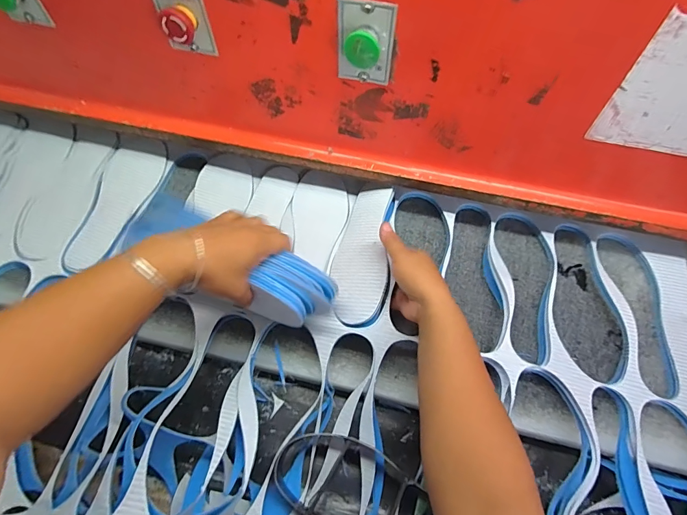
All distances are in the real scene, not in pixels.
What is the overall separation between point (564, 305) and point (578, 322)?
0.03m

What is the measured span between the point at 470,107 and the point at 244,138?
32.2cm

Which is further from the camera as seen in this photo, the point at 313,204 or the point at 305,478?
the point at 313,204

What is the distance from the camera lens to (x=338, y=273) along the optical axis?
53.6 centimetres

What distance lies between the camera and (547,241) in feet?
1.89

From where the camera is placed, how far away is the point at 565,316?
0.54 m

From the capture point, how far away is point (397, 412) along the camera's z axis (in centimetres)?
50.4

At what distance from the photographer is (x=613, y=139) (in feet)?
1.45

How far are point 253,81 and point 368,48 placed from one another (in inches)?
6.78

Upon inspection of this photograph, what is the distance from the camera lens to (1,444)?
0.913ft

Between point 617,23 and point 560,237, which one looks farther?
point 560,237

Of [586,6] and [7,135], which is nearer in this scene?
[586,6]

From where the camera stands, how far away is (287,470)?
1.518ft

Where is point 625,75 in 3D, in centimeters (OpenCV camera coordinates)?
(28.9, -18.6, 37.9)

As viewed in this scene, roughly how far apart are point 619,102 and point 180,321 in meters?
0.59

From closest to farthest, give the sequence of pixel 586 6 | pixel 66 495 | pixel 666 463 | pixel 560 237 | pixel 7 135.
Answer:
pixel 586 6
pixel 66 495
pixel 666 463
pixel 560 237
pixel 7 135

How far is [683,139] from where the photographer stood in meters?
0.42

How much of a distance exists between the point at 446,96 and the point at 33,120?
0.69 metres

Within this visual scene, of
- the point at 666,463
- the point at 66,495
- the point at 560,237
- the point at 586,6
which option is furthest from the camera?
the point at 560,237

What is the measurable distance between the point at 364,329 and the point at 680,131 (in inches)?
16.88

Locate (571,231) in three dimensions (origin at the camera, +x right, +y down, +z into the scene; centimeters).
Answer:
(35.8, -4.1, 58.5)

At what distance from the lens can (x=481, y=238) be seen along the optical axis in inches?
23.77

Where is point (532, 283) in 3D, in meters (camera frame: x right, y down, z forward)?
(0.284, 0.038, 0.563)
